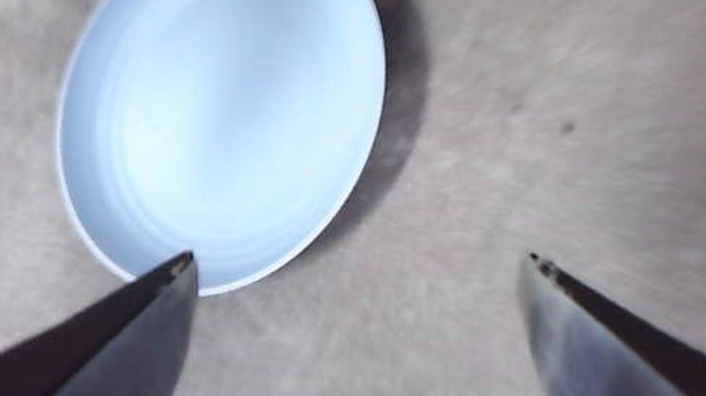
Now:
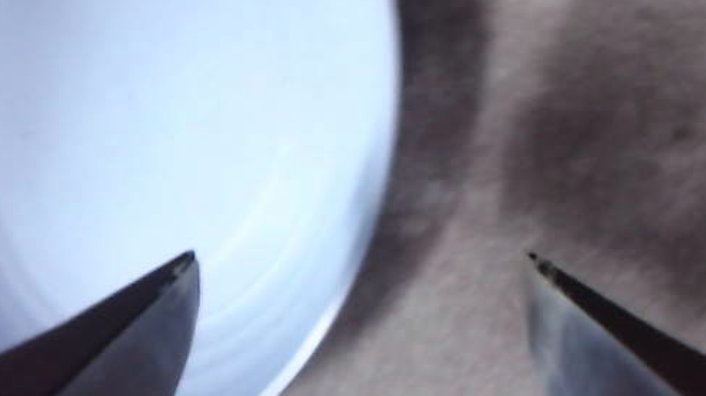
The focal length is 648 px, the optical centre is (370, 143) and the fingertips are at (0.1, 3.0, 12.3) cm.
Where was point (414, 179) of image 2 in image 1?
[390, 136]
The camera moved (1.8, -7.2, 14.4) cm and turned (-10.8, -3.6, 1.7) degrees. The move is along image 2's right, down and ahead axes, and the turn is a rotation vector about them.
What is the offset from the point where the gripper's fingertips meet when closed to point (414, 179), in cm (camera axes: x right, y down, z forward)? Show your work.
Match in image 1: (390, 136)
Lens distortion: small
Corrected for the turn = (390, 136) rotated by (10.8, 3.6, -1.7) degrees = (430, 11)
Parallax in y = 11 - 179 = -168 px
Pixels from centre = 11 - 143 = -132 px
Depth = (focal length * move down - pixels from centre * move ahead) / parallax = (648 * (-7.2) - (-132) * 14.4) / (-168) = (-4665.6 - (-1900.8)) / (-168) = -2764.8 / (-168) = 16.5 cm
Right of the camera = (x - centre x) * depth / focal length = (414 - 370) * 16.5 / 648 = 1.1 cm
Down from the camera = (y - centre y) * depth / focal length = (179 - 143) * 16.5 / 648 = 0.9 cm
From the fingertips = (right, down, depth) - fingertips = (1.1, 0.9, 16.5) - (0.1, 3.0, 12.3) = (1.0, -2.1, 4.2) cm
Between the fingers? no
